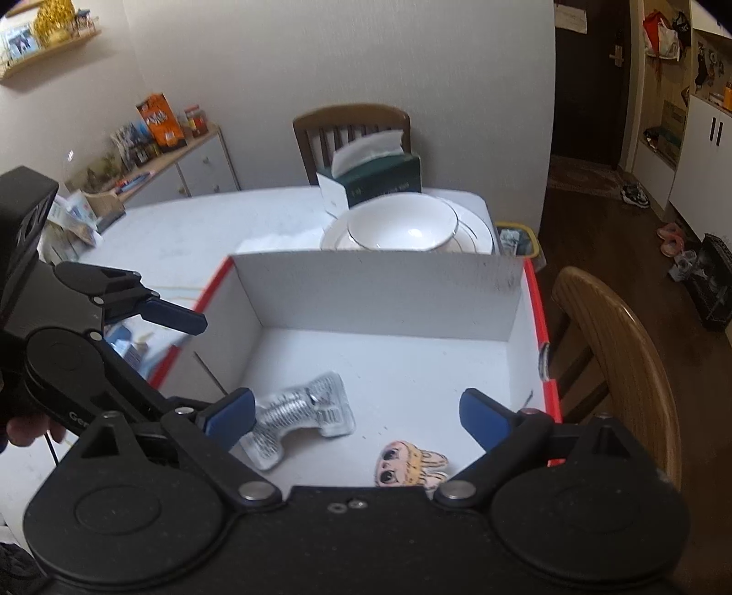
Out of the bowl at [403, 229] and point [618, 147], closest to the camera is the bowl at [403, 229].
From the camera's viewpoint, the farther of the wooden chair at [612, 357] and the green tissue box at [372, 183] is the green tissue box.
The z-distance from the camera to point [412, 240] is 372 mm.
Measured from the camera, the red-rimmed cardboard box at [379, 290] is 313 mm away.
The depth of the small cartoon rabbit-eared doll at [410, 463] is 232 mm.
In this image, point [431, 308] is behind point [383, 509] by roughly 265 mm.
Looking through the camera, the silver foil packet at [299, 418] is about 284 mm away.
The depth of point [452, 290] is 294 mm.
